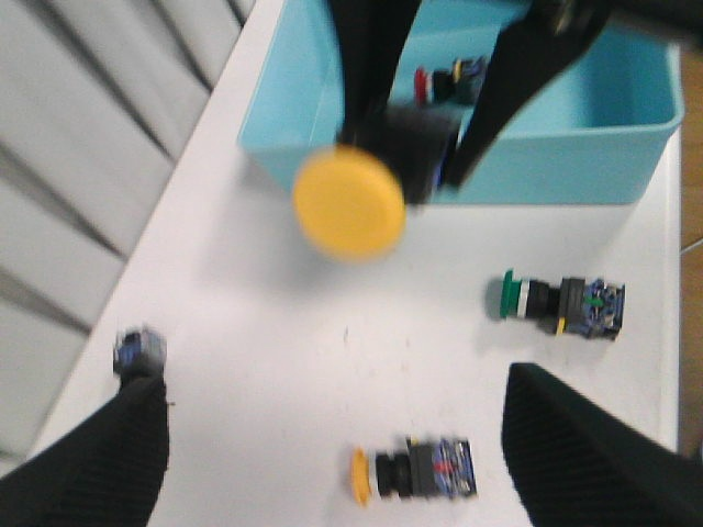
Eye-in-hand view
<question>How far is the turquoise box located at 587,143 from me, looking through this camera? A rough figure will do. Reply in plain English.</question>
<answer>The turquoise box located at 587,143 sits about 35 centimeters away.</answer>
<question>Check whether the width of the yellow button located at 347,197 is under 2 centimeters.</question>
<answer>No.</answer>
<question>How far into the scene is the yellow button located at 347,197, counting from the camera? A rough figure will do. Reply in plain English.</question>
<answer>19 centimeters or so.</answer>
